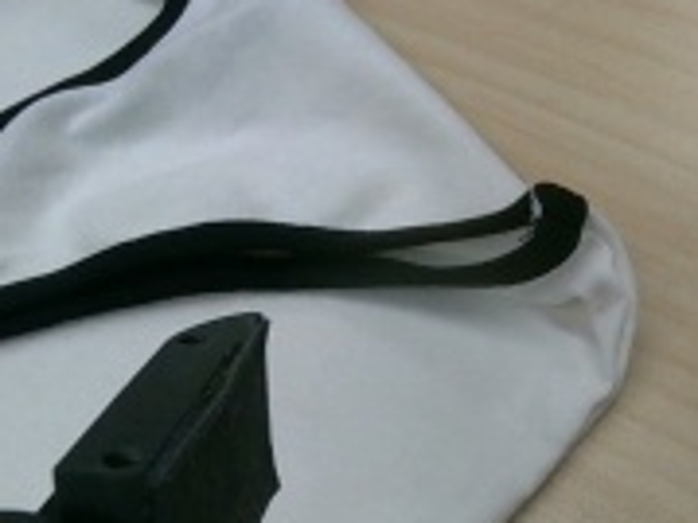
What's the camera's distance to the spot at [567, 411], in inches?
The camera is 6.3 inches from the spot at [567, 411].

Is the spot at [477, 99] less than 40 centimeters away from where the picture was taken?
yes

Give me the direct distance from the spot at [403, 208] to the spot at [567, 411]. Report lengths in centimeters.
Just about 6.2 centimeters.

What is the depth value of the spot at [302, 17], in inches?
9.0 inches from the camera.

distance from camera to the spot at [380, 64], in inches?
Close to 8.5 inches.

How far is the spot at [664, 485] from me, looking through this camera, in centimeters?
15.0 centimeters, roughly.

